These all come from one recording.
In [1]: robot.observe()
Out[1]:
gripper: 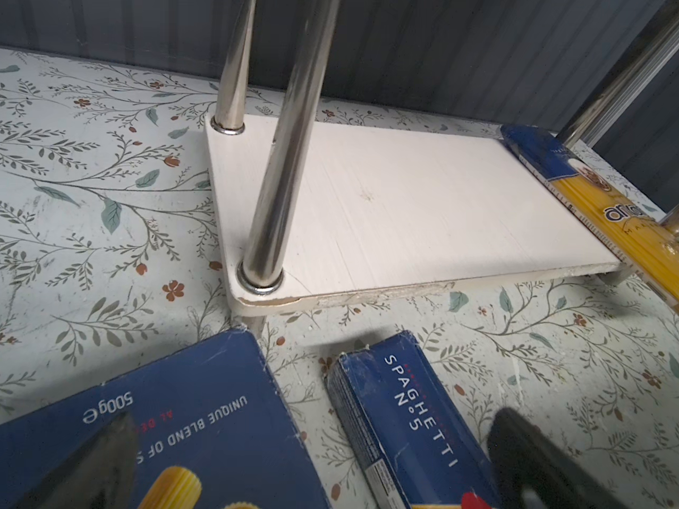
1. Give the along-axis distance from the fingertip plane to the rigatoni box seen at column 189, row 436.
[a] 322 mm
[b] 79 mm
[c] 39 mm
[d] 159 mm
[c] 39 mm
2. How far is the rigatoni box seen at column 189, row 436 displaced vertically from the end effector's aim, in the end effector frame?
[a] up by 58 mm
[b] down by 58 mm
[b] down by 58 mm
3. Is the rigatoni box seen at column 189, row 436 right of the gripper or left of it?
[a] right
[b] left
[b] left
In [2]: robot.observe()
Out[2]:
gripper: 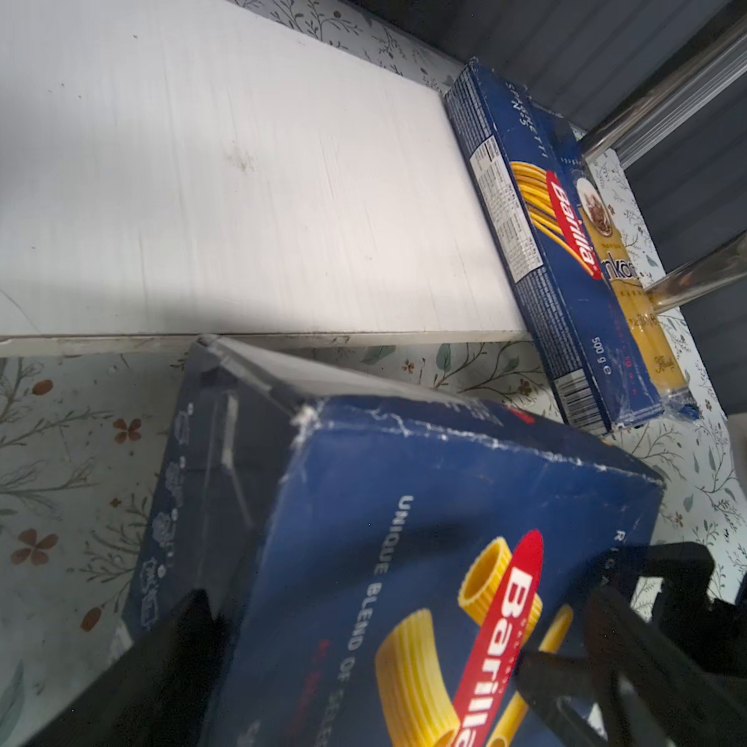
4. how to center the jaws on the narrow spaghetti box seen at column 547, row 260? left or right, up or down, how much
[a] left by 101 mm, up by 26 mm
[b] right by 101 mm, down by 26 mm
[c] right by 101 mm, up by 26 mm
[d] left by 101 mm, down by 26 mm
[c] right by 101 mm, up by 26 mm
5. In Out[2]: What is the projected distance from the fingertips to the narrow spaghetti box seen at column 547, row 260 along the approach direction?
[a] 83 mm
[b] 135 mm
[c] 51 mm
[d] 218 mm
[d] 218 mm
